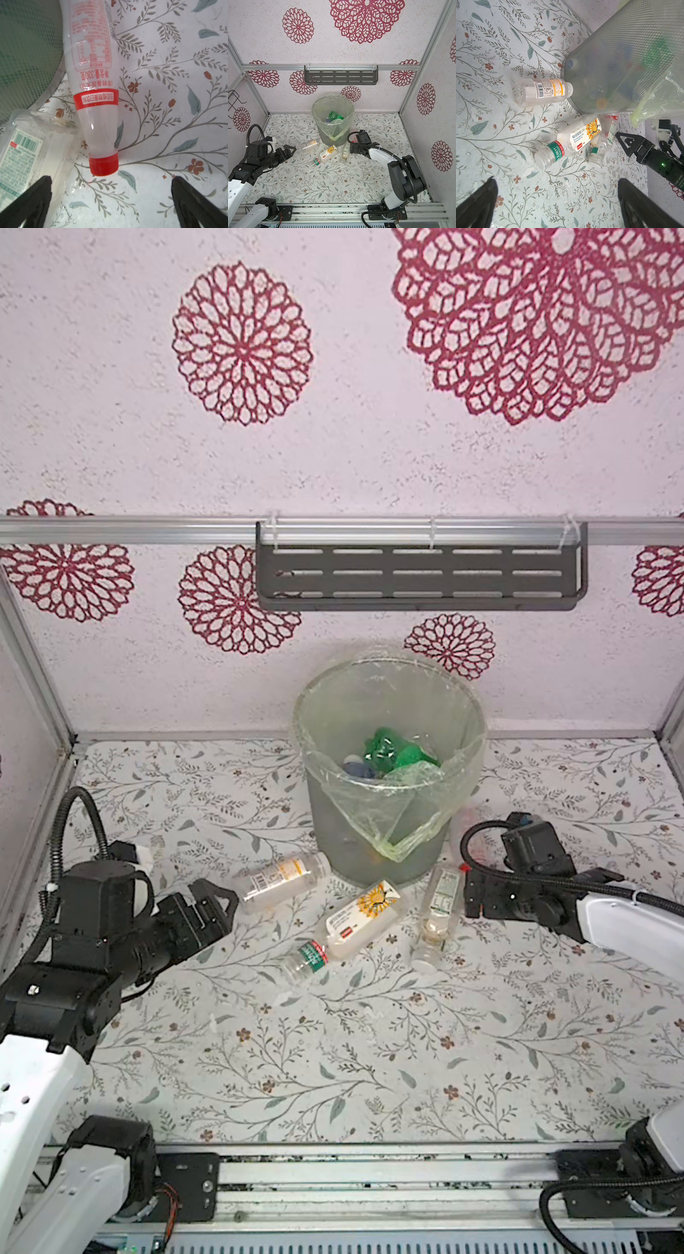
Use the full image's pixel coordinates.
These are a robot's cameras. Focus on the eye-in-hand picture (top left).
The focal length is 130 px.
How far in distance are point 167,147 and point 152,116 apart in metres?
0.04

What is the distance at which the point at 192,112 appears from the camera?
0.14 m

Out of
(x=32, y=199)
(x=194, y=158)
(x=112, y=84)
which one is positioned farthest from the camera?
(x=194, y=158)

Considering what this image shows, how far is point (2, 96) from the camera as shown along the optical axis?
11.7 cm

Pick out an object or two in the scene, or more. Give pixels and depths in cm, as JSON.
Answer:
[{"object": "red-capped bottle", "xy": [95, 98], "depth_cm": 11.2}]

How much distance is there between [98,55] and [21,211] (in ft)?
0.35

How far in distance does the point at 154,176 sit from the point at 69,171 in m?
0.10

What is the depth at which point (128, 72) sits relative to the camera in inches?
6.17

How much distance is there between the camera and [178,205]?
8.7 centimetres

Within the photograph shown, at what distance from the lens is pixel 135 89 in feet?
0.51

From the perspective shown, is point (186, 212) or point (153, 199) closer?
point (186, 212)

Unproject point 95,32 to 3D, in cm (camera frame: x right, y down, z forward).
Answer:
(-1.6, -6.5, 10.7)

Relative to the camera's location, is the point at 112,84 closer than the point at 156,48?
Yes

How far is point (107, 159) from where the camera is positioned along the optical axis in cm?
12.2

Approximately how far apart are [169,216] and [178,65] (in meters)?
0.16

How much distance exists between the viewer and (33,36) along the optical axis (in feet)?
0.35

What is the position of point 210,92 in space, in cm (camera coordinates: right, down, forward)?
(10.9, -2.3, 14.5)

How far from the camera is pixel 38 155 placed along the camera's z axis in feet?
0.32
